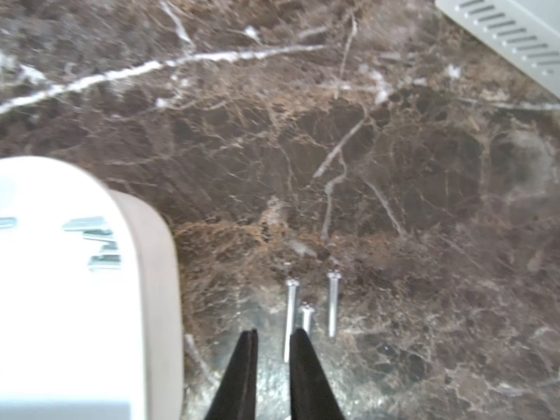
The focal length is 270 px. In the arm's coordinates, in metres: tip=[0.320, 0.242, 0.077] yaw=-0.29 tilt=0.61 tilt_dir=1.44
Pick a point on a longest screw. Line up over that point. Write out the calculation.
Longest screw: at (290, 318)
Going straight down, the gripper lands at: (281, 303)
Gap right in the picture ≈ 0.005 m
Gap up in the picture ≈ -0.008 m
Picture right, in the arm's axes = (cos(yaw), sin(yaw)) = (cos(-0.29), sin(-0.29)) = (0.958, -0.286)
Picture up, in the arm's axes = (-sin(yaw), cos(yaw)) = (0.286, 0.958)
Move = gap right × picture right + gap up × picture up = 0.005 × (0.958, -0.286) + (-0.008) × (0.286, 0.958) = (0.003, -0.009) m
Target = tip + move = (0.320, 0.242) + (0.003, -0.009) = (0.323, 0.233) m
Distance to move = √(0.003² + (-0.009)²) = 0.009 m
Lined up already (within 0.02 m)? 0.009 < 0.02, so yes
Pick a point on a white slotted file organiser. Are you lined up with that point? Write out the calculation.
White slotted file organiser: at (553, 34)
Going straight down, the gripper lands at: (281, 303)
Gap right in the picture ≈ 0.135 m
Gap up in the picture ≈ 0.129 m
Picture right, in the arm's axes = (cos(yaw), sin(yaw)) = (cos(-0.29), sin(-0.29)) = (0.958, -0.286)
Picture up, in the arm's axes = (-sin(yaw), cos(yaw)) = (0.286, 0.958)
Move = gap right × picture right + gap up × picture up = 0.135 × (0.958, -0.286) + 0.129 × (0.286, 0.958) = (0.166, 0.085) m
Target = tip + move = (0.320, 0.242) + (0.166, 0.085) = (0.486, 0.327) m
Distance to move = √(0.166² + 0.085²) = 0.186 m
Lined up (within 0.02 m)? 0.186 ≥ 0.02, so no
